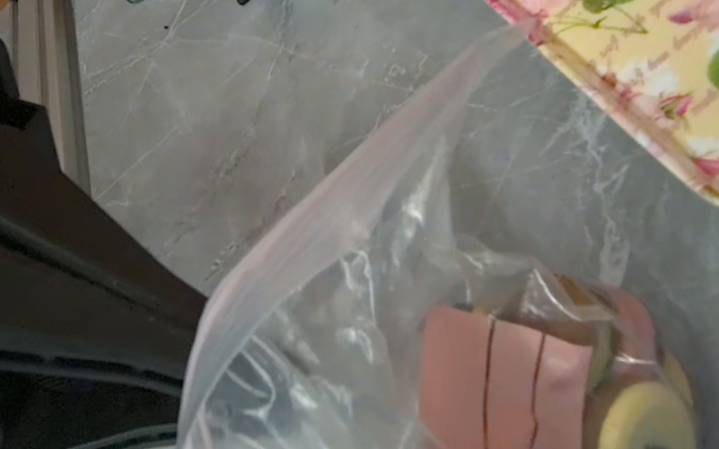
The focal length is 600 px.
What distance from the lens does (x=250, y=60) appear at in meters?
0.31

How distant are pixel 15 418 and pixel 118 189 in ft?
0.70

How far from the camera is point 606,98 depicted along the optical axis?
0.614 feet

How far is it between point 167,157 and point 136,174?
0.02 m

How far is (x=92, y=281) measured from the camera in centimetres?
11.0

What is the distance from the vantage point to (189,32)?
1.132 feet

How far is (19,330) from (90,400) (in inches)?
1.32

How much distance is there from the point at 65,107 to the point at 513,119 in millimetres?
308

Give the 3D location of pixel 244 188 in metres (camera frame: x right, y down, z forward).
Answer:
(-0.053, -0.016, 0.275)

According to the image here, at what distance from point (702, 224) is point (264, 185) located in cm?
17.1

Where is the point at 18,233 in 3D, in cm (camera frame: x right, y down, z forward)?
(-6.1, 0.1, 10.8)

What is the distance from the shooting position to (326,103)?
10.51 inches

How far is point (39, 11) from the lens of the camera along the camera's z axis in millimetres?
478

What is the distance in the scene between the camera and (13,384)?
127 millimetres

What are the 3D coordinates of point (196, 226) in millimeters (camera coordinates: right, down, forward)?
(-77, 0, 283)

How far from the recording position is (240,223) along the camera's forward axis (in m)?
0.27

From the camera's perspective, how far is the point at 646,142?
0.17m
